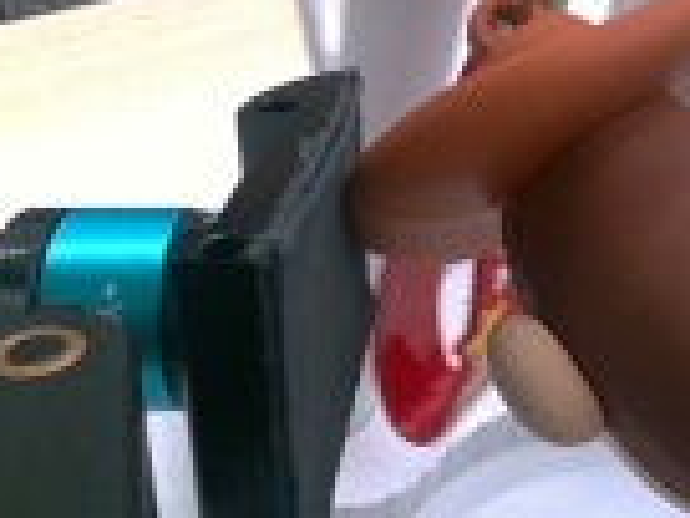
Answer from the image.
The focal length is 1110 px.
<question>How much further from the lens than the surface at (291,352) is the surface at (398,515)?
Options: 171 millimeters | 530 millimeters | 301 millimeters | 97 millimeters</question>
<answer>171 millimeters</answer>
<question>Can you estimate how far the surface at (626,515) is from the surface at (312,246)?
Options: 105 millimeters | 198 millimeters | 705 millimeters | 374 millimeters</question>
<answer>198 millimeters</answer>
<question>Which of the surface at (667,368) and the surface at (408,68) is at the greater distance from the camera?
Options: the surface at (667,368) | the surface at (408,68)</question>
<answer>the surface at (408,68)</answer>
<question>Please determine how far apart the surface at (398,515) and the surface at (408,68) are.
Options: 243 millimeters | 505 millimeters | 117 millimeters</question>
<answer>117 millimeters</answer>
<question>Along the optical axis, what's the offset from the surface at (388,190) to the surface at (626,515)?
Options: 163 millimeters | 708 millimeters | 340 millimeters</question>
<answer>163 millimeters</answer>
